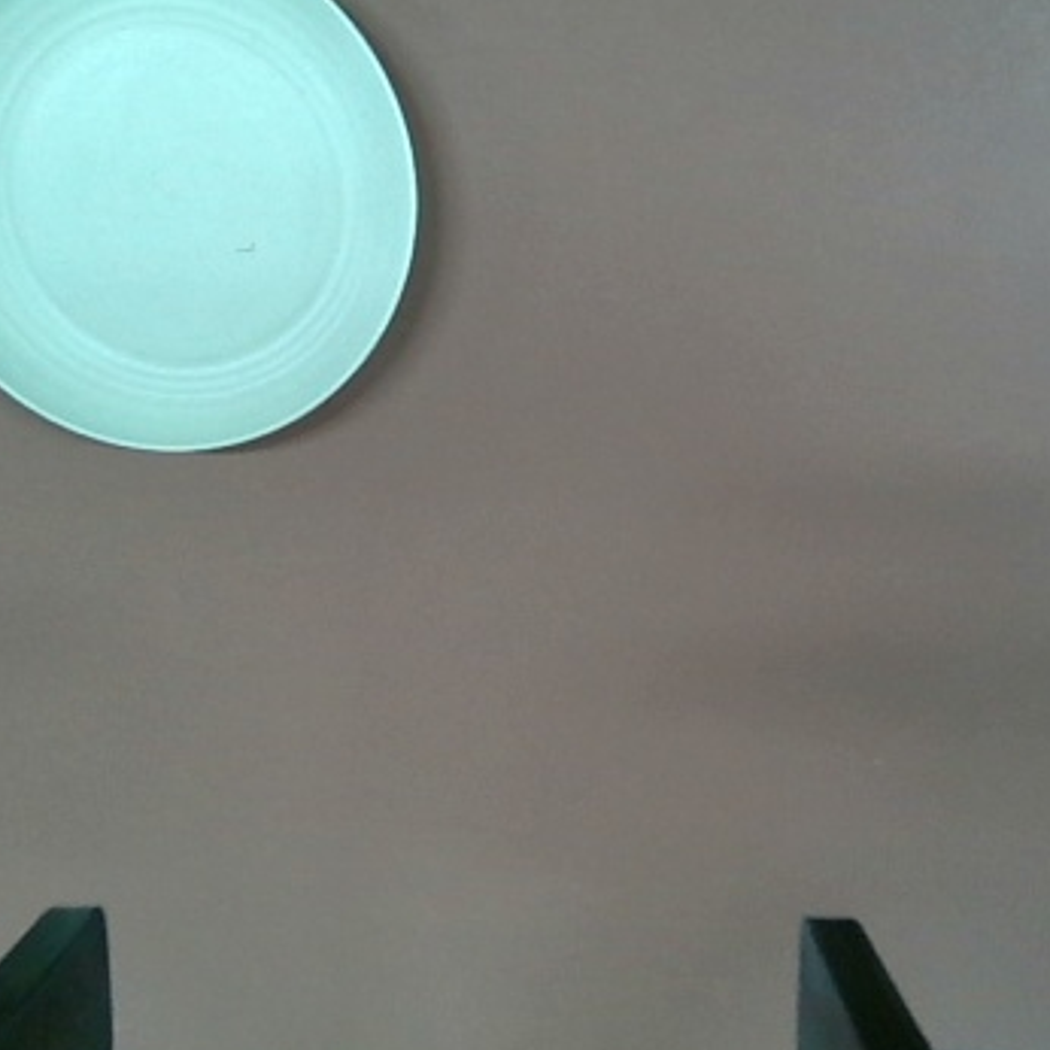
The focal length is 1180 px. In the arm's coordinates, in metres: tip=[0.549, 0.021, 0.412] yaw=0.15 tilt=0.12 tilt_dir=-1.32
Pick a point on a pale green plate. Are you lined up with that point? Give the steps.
Pale green plate: at (159, 189)
Going straight down, the gripper lands at: (499, 438)
Offset right in the picture ≈ -0.150 m
Offset up in the picture ≈ 0.116 m
Picture right, in the arm's axes = (cos(yaw), sin(yaw)) = (cos(0.15), sin(0.15)) = (0.989, 0.149)
Picture up, in the arm's axes = (-sin(yaw), cos(yaw)) = (-0.149, 0.989)
Move = offset right × picture right + offset up × picture up = -0.150 × (0.989, 0.149) + 0.116 × (-0.149, 0.989) = (-0.166, 0.092) m
Goal = tip + move = (0.549, 0.021) + (-0.166, 0.092) = (0.383, 0.113) m
Distance to move = √((-0.166)² + 0.092²) = 0.190 m
Lined up (within 0.02 m)? 0.190 ≥ 0.02, so no
